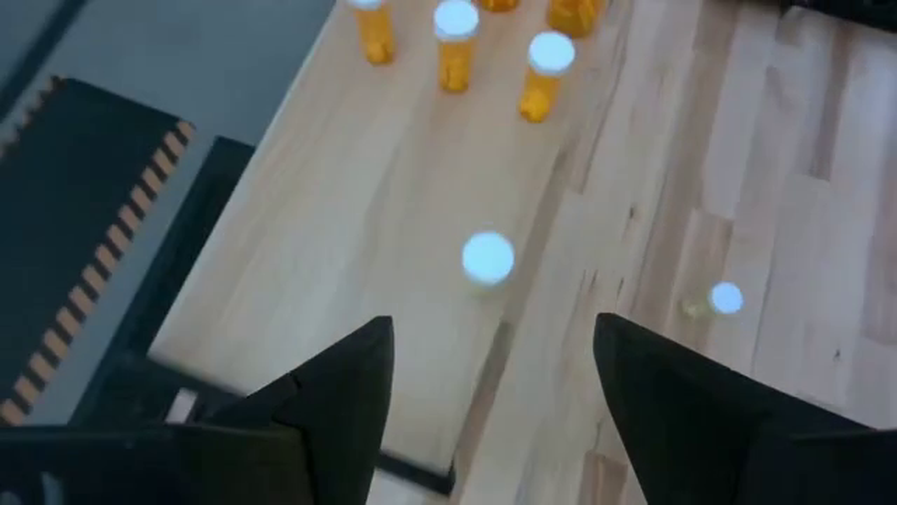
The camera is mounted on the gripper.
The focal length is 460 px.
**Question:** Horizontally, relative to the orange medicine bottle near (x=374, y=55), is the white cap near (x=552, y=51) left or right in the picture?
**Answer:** right

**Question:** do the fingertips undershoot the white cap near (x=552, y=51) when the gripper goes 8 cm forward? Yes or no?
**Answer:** yes

